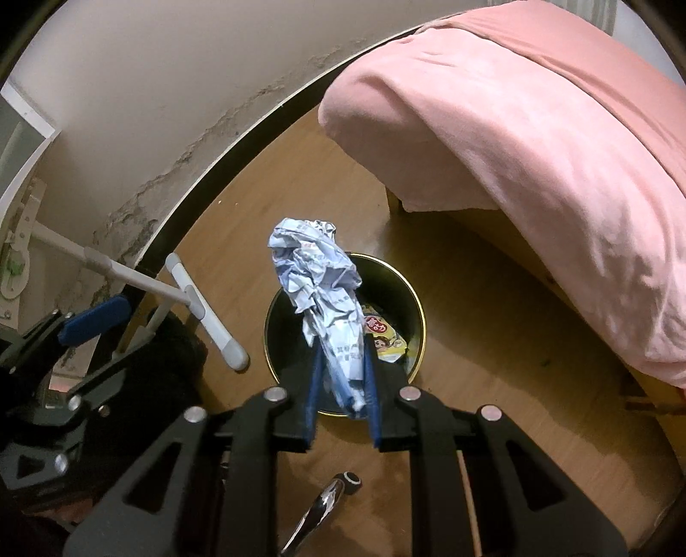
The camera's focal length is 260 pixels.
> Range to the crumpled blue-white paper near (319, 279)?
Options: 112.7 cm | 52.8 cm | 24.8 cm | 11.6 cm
11.6 cm
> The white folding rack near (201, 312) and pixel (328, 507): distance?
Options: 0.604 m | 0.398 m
0.604 m
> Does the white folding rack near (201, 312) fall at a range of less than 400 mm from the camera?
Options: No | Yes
No
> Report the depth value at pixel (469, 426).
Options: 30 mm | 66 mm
66 mm
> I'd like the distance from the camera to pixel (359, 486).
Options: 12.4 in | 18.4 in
18.4 in
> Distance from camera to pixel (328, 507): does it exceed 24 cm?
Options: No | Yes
Yes
